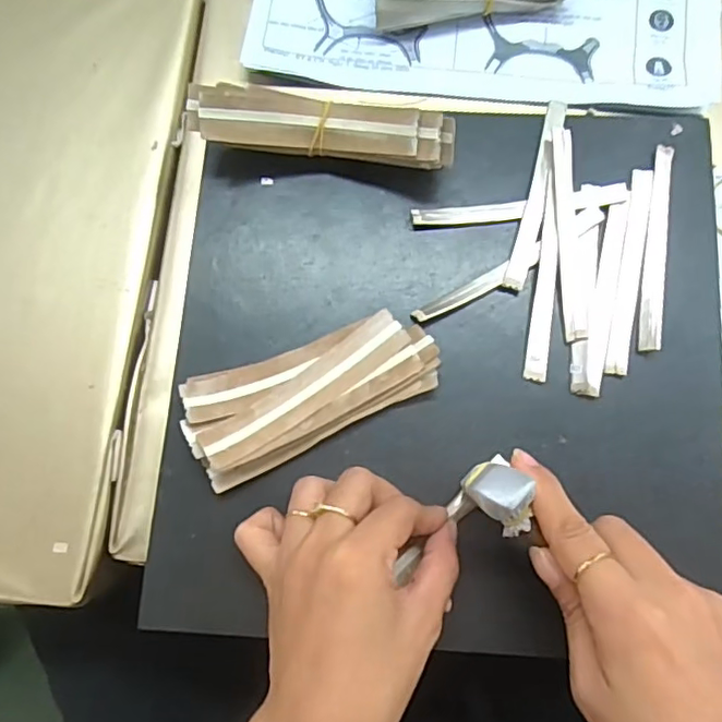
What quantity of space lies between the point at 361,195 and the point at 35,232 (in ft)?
0.667

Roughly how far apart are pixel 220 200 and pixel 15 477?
0.647ft

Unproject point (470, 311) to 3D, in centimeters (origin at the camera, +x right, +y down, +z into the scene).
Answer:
(6.2, -2.8, 34.4)

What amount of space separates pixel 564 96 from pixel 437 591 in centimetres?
30.8

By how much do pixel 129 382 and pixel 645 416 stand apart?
0.960ft

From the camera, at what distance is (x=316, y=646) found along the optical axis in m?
0.247

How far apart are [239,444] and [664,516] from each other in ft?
0.733

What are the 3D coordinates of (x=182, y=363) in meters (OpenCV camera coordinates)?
(-0.100, 0.002, 0.341)

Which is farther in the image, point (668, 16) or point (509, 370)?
point (668, 16)

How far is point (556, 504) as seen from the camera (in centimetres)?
26.4

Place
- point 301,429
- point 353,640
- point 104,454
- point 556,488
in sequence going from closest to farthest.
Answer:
point 353,640 → point 556,488 → point 301,429 → point 104,454

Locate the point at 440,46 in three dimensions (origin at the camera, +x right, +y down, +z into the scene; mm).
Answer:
(52, -207, 401)

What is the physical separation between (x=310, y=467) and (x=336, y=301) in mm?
94

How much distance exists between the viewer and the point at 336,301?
1.137ft

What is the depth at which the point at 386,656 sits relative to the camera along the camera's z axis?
246 millimetres

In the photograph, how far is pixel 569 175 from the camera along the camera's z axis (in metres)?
0.349

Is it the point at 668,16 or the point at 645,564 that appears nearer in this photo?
the point at 645,564

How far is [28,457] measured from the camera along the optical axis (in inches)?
13.71

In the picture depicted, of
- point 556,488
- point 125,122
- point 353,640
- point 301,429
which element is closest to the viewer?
point 353,640

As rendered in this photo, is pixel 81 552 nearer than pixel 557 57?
Yes

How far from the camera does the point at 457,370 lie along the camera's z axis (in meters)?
0.336

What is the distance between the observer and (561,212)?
0.346 meters

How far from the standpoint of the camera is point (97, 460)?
0.348m
